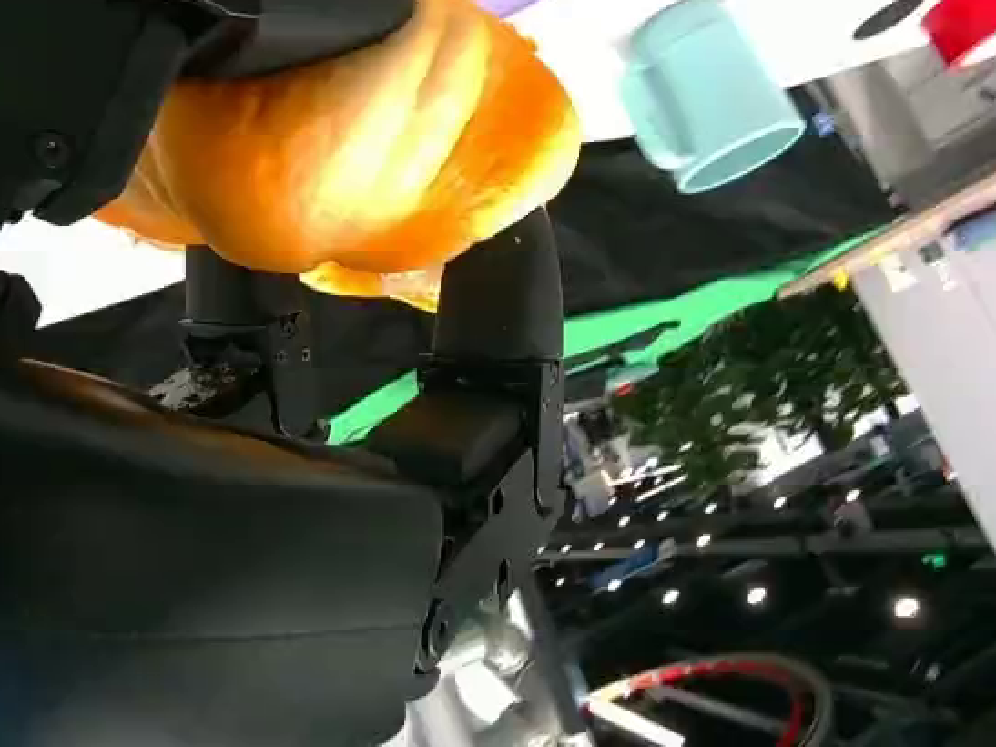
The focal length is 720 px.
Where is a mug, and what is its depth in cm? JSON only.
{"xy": [712, 117], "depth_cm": 39.8}
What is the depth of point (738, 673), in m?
3.945
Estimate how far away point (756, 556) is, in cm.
436.9
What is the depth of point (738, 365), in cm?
393.6
